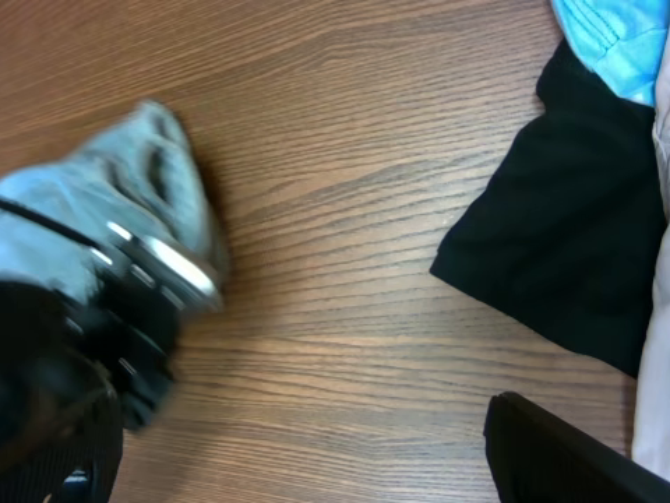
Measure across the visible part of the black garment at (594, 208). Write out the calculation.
True size ≈ 13.6 cm
Endpoints: (529, 326), (650, 109)
Apparent size = √((650 − 529)² + (326 − 109)²) = 248 px
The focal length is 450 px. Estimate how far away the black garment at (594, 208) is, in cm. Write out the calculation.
Depth = focal length × true size / apparent size = 450 × 13.6 / 248 = 24.7 cm
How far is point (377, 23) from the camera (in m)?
0.310
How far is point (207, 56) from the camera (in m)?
0.365
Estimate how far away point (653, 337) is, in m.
0.234
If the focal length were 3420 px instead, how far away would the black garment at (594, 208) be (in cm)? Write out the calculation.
Depth = focal length × true size / apparent size = 3420 × 13.6 / 248 = 187.5 cm
